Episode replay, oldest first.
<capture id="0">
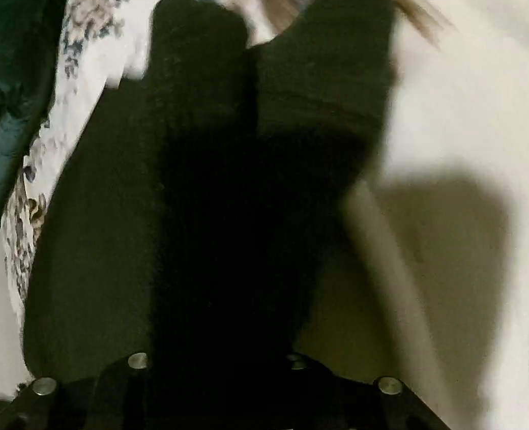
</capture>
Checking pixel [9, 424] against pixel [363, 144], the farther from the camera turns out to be pixel [363, 144].
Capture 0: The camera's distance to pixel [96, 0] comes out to 282 millimeters.
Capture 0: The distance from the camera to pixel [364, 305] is 131 millimeters.
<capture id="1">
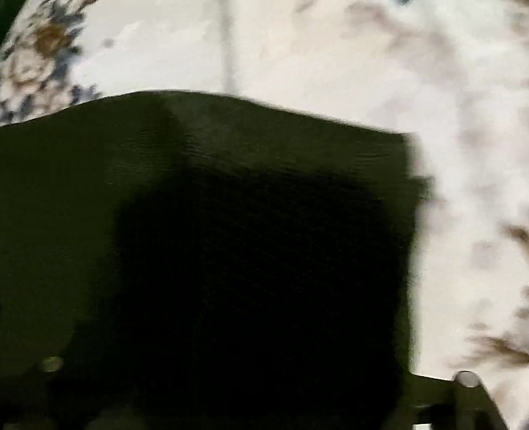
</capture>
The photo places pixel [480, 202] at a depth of 142 millimeters.
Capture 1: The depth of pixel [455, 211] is 145 millimeters.
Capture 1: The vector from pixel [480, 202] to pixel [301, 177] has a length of 103 millimeters.
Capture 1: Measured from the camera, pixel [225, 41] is 181 millimeters away.
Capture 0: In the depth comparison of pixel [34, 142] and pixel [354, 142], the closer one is pixel [354, 142].
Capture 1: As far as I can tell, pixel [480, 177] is 143 millimeters from the camera.
